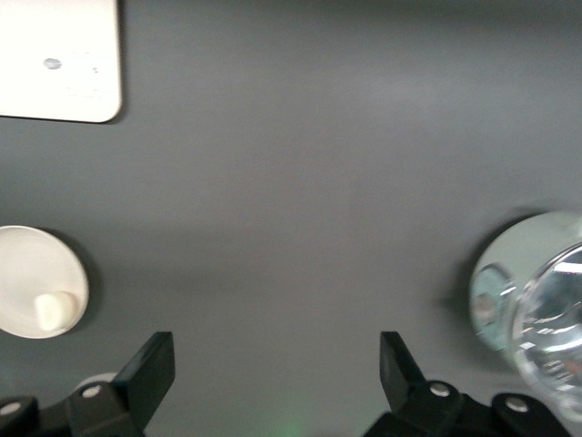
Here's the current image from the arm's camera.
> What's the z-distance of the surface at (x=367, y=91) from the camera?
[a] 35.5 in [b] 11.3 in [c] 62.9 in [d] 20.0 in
d
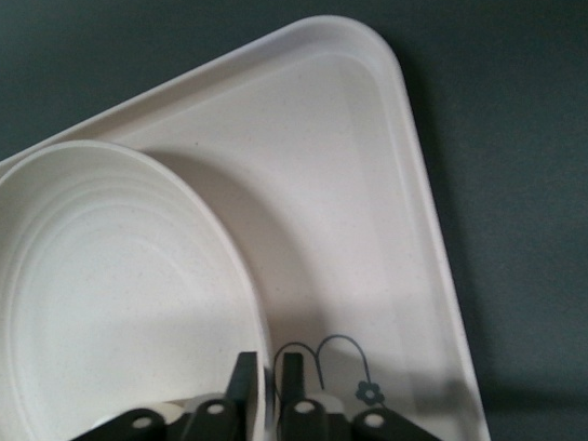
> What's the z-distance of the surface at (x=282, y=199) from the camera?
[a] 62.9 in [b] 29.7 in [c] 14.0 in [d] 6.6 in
d
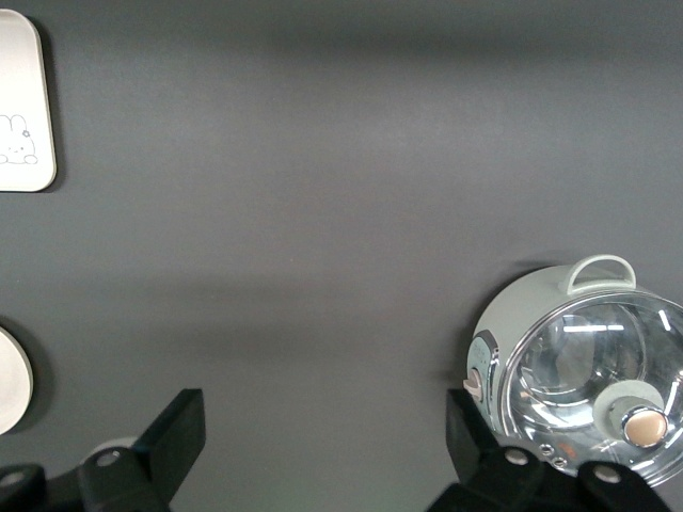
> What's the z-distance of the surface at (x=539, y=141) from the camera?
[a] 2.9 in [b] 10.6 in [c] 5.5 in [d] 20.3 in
d
